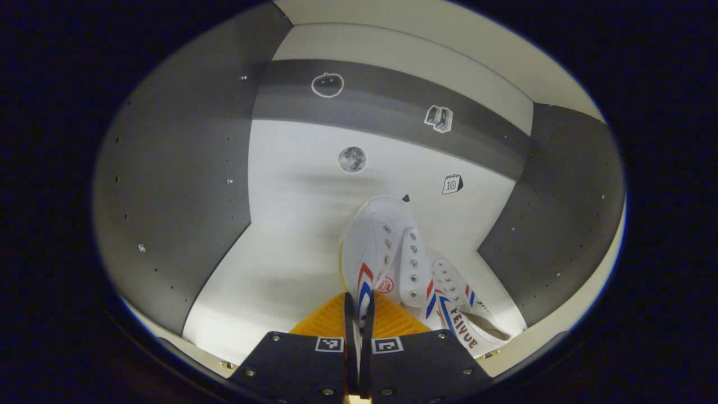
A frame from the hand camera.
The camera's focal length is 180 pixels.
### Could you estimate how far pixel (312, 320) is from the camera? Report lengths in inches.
Looks like 3.4 inches.

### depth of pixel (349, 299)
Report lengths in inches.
4.4 inches from the camera.

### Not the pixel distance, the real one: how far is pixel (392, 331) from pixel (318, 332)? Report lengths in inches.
1.6 inches or so.

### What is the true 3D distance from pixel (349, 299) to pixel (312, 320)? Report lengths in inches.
1.4 inches

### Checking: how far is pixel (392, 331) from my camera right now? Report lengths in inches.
2.9 inches, roughly.

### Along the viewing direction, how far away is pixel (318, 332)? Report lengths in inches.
Estimated at 2.9 inches.

